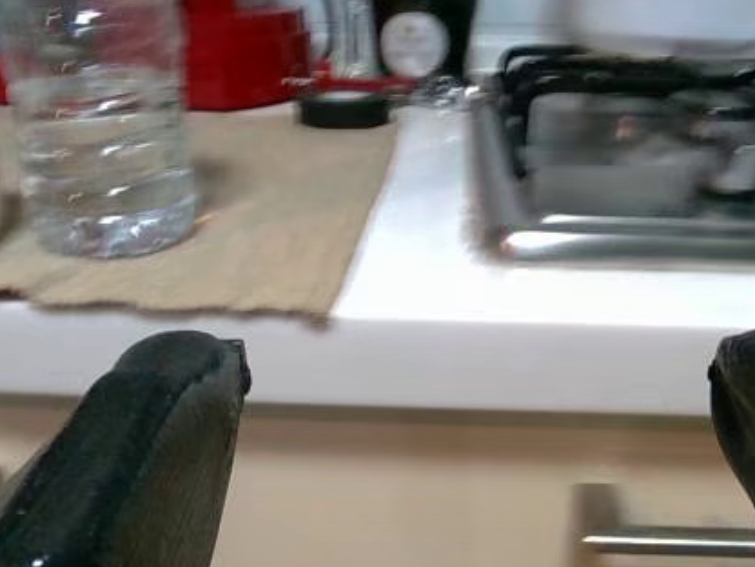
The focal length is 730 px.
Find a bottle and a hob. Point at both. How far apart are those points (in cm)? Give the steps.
Bottle: pixel (91, 91), depth ~ 25.6 cm
Hob: pixel (715, 177), depth ~ 30.3 cm
Offset across the image ~ 24.0 cm
Depth offset = 30.3 - 25.6 = 4.7 cm
Straight-line distance = sqrt(offset across the image**2 + depth offset**2) = sqrt(24.0**2 + 4.7**2) = 24.5 cm
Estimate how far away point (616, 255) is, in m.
0.285
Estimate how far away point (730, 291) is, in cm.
26.4
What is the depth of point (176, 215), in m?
0.290
